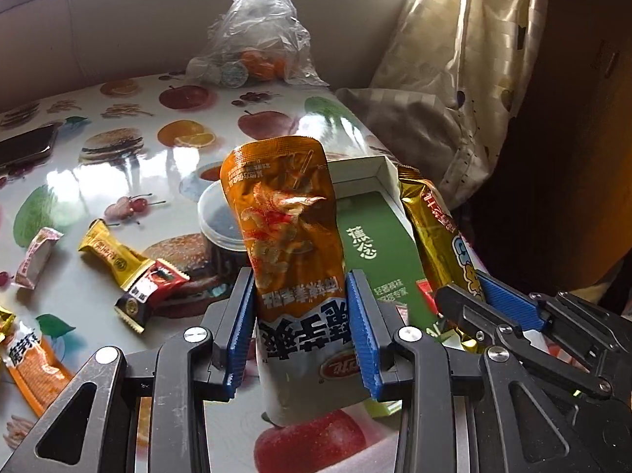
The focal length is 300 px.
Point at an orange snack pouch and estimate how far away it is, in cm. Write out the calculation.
Location: (277, 187)
Endpoints: (256, 286), (343, 269)
Apparent size = sqrt((343 - 256)**2 + (286 - 269)**2) = 89 px
True size ~ 3.4 cm
Distance from the camera = focal length * true size / apparent size = 300 * 3.4 / 89 = 11.5 cm
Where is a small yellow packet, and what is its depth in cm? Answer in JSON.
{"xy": [125, 262], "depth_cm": 22.4}
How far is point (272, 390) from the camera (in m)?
0.098
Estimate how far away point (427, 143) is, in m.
0.631
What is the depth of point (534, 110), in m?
0.631
